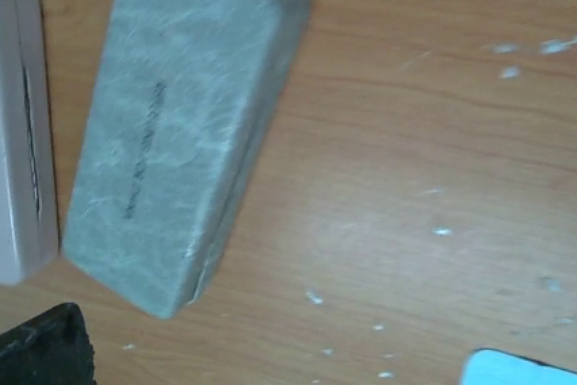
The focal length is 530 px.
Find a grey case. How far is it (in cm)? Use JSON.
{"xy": [207, 24], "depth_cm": 18.7}
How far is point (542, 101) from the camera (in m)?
0.193
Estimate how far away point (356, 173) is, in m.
0.226
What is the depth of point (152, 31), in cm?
19.5
